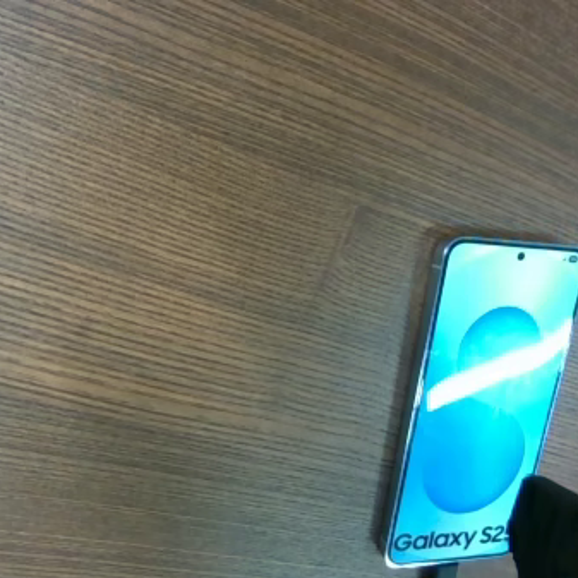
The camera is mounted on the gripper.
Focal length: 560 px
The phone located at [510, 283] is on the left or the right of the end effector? Right
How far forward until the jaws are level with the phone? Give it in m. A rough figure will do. 0.13 m
